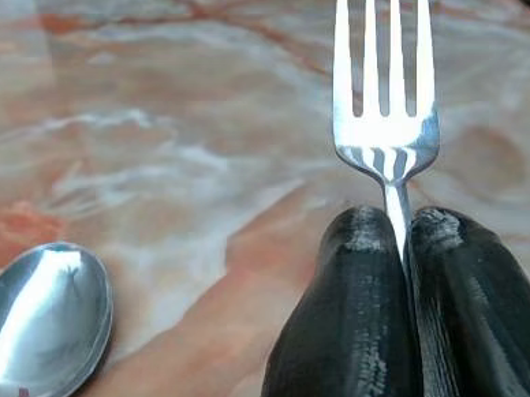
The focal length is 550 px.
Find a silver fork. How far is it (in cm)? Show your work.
Pixel: (394, 145)
Edges: (333, 124), (437, 124)
Size in the image = 437 - 333 = 104 px
Physical size ≈ 2.4 cm
Distance from the camera = focal length · physical size / size in the image = 550 · 2.4 / 104 = 12.7 cm
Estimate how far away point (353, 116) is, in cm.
13.4
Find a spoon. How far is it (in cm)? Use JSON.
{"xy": [38, 332], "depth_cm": 15.5}
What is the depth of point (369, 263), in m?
0.08
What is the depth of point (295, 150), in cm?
28.2
